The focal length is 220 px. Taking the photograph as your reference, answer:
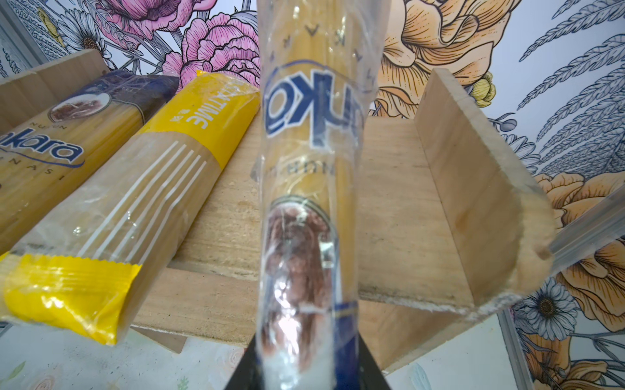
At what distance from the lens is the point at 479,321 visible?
0.439 ft

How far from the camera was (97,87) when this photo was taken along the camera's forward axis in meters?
0.231

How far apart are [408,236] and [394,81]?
30.2 centimetres

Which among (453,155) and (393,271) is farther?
(453,155)

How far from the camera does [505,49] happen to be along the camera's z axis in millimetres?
295

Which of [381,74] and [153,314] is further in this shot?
[381,74]

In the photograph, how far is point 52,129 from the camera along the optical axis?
0.178m

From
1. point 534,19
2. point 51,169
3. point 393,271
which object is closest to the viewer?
point 393,271

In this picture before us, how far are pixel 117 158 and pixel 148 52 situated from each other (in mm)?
431

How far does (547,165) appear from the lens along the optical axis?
375 mm

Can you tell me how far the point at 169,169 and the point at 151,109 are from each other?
0.145 meters

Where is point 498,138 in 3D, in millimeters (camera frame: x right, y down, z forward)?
(117, -39, 134)

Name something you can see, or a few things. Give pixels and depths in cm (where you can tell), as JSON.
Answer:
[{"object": "yellow-ended bag", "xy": [199, 114], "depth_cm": 18.7}, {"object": "slimmer blue-ended bag", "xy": [311, 111]}]

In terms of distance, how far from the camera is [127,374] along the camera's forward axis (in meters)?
0.452

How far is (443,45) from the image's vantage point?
0.309 meters

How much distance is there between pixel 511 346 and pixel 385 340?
0.452 meters

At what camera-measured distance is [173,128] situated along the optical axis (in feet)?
0.553

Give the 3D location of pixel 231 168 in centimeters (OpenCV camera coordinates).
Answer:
(-6.8, -3.2, 19.7)
